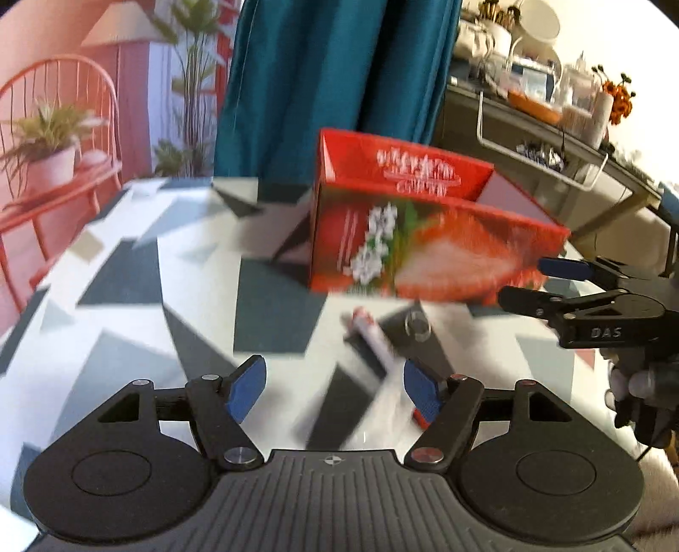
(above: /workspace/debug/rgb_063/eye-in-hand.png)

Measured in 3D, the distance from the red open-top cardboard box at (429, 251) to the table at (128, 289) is 32.7 centimeters.
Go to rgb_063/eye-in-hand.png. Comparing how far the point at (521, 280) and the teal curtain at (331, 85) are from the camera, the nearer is the point at (521, 280).
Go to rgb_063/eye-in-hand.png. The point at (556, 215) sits 108.8 centimeters from the camera.
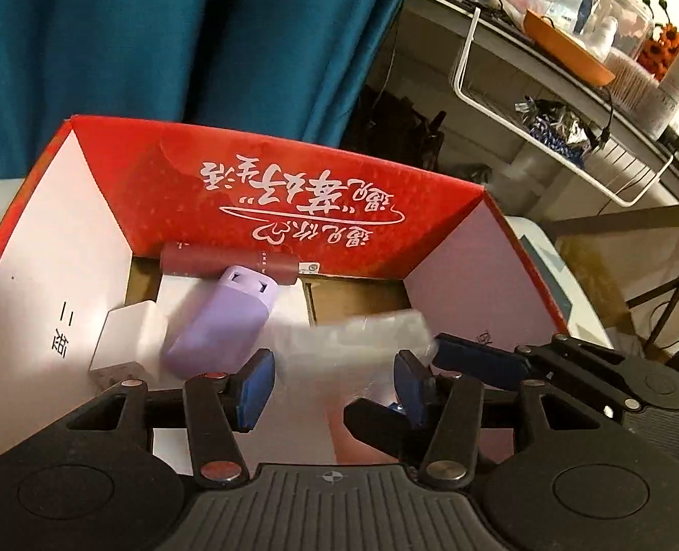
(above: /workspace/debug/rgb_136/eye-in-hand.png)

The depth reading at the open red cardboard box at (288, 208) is 25.8 centimeters.
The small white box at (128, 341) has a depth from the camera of 18.0 centimeters.
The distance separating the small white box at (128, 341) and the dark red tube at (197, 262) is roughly 8.6 centimeters.
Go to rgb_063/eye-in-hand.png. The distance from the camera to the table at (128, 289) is 29.7 centimeters.
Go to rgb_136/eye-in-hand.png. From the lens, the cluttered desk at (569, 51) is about 33.3 centimeters away.
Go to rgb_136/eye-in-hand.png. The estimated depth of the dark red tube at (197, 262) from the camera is 25.2 centimeters.
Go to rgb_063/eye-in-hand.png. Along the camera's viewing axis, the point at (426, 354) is 30.0 centimeters out.
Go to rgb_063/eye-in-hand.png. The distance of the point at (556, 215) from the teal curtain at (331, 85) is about 115.2 centimeters.
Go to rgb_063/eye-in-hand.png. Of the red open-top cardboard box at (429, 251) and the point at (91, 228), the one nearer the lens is the red open-top cardboard box at (429, 251).
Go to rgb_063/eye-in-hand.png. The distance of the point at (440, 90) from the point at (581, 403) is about 62.9 centimeters.
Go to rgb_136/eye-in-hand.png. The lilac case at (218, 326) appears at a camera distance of 21.2 centimeters.
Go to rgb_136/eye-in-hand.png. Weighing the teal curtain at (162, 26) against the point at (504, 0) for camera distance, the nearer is the teal curtain at (162, 26).
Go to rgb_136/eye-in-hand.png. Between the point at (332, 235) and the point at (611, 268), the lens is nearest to the point at (332, 235).
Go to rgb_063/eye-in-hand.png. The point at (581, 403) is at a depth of 26.3 centimeters.
